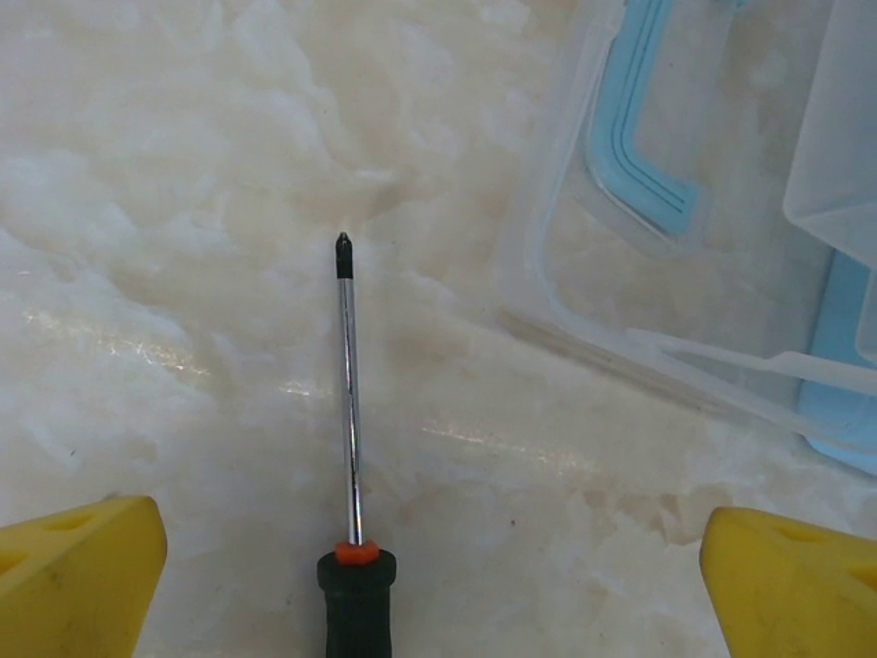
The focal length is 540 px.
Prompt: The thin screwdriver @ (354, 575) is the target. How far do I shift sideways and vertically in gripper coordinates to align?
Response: 2.4 cm left, then 6.4 cm down.

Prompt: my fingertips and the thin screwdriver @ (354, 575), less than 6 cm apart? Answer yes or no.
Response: No.

